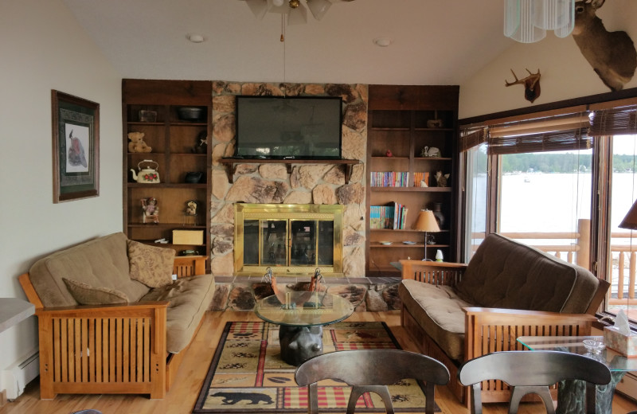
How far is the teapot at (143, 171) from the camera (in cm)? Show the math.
Opposite edges: (130, 171), (158, 171)
Actual size: about 30.0 cm
Size in pixels = 158 - 130 = 28 px
Focal length: about 500 px
Distance from the camera = focal length * actual size / size in pixels = 500 * 30.0 / 28 = 535.7 cm
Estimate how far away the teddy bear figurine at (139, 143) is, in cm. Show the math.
Opposite edges: (127, 147), (151, 147)
Actual size: about 26.1 cm
Size in pixels = 151 - 127 = 24 px
Distance from the camera = focal length * actual size / size in pixels = 500 * 26.1 / 24 = 543.8 cm
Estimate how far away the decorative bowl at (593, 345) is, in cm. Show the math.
Opposite edges: (583, 345), (605, 346)
Actual size: about 10.9 cm
Size in pixels = sqrt((605 - 583)^2 + (346 - 345)^2) = 22 px
Distance from the camera = focal length * actual size / size in pixels = 500 * 10.9 / 22 = 247.7 cm
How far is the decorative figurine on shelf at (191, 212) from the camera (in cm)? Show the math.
Opposite edges: (191, 200), (189, 224)
Actual size: about 27.6 cm
Size in pixels = sqrt((191 - 189)^2 + (224 - 200)^2) = 24 px
Distance from the camera = focal length * actual size / size in pixels = 500 * 27.6 / 24 = 575.0 cm
